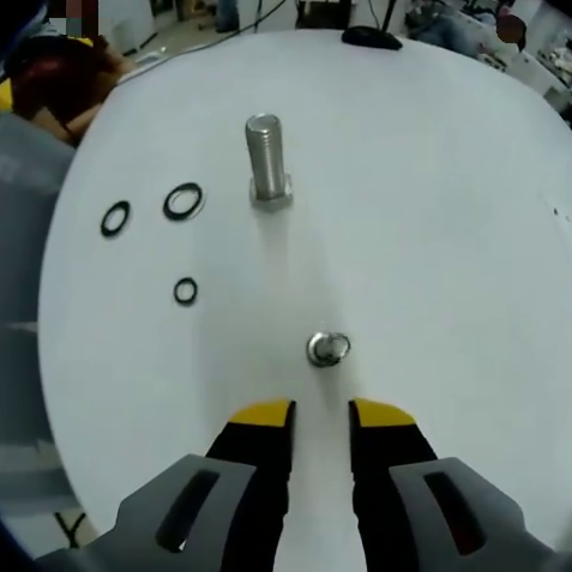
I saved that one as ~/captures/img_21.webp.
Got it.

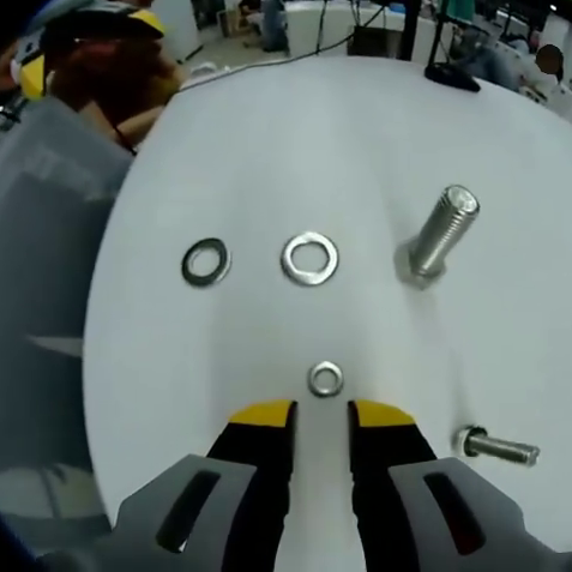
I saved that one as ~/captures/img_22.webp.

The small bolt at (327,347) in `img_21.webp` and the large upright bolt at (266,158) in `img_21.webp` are 11.2 cm apart.
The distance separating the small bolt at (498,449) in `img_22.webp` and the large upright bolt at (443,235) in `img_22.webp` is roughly 10.8 cm.
